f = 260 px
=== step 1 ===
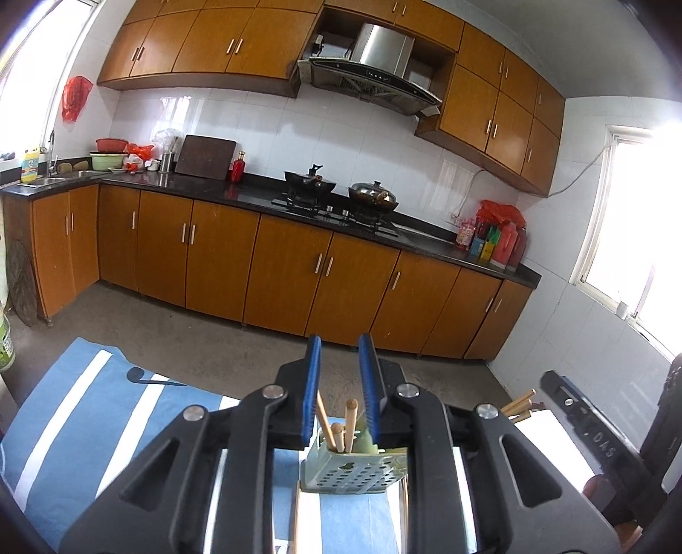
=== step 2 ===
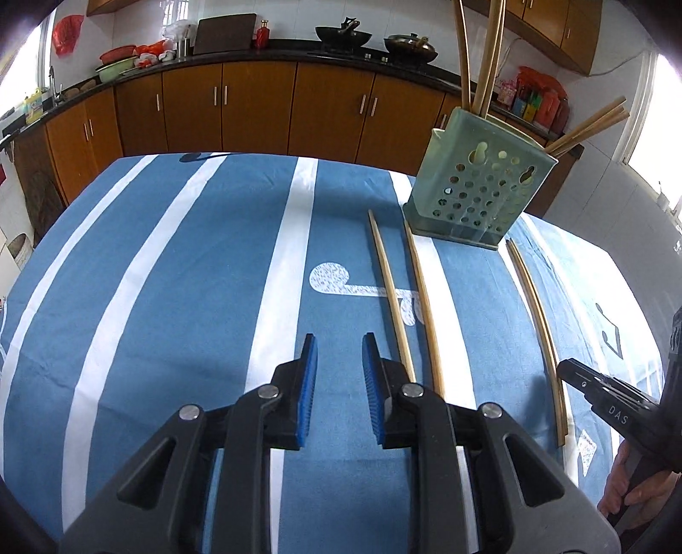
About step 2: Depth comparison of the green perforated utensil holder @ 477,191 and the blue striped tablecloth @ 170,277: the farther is the green perforated utensil holder.
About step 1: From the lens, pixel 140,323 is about 1.2 meters away.
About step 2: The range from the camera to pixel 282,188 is 0.3 meters.
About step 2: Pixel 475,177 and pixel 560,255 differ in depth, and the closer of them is pixel 475,177.
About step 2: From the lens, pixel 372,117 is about 1.1 meters away.
